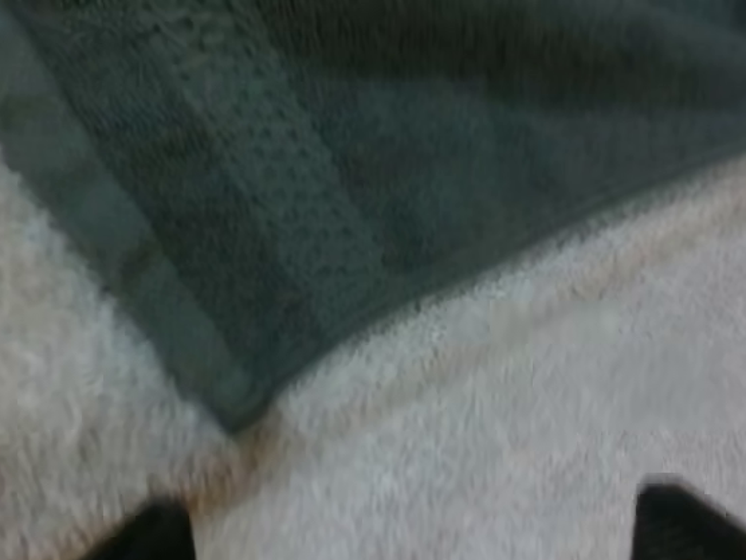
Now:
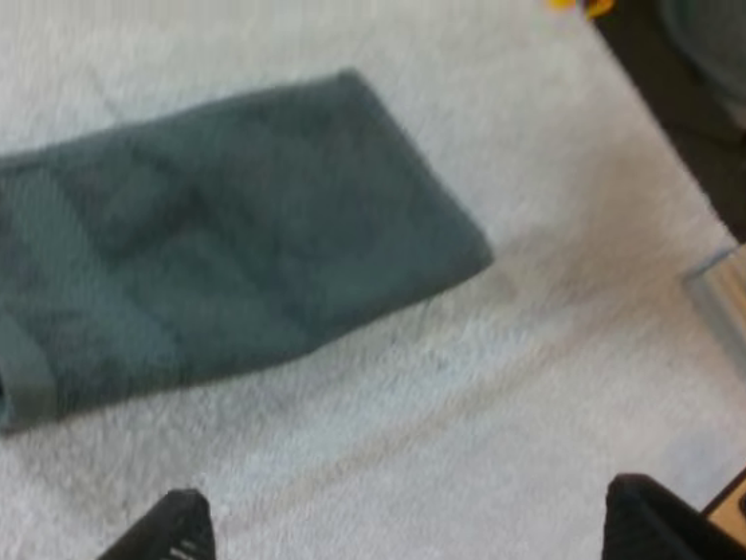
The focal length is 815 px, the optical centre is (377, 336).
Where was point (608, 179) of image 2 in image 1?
out of view
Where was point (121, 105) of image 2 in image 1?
out of view
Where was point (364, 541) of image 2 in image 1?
[577, 417]
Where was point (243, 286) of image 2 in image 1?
out of view
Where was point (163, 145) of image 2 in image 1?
out of view
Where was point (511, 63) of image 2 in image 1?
out of view
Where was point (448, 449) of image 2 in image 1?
[699, 280]
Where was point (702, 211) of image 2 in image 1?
out of view
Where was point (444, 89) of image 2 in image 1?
out of view
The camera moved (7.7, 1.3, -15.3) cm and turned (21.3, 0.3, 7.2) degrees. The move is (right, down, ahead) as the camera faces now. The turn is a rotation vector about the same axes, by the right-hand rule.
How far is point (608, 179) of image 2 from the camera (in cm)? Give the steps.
In image 1: out of view, so can't triangulate
Estimated depth ≈ 59.7 cm
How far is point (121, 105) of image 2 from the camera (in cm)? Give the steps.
In image 1: out of view, so can't triangulate
Estimated depth ≈ 41.7 cm
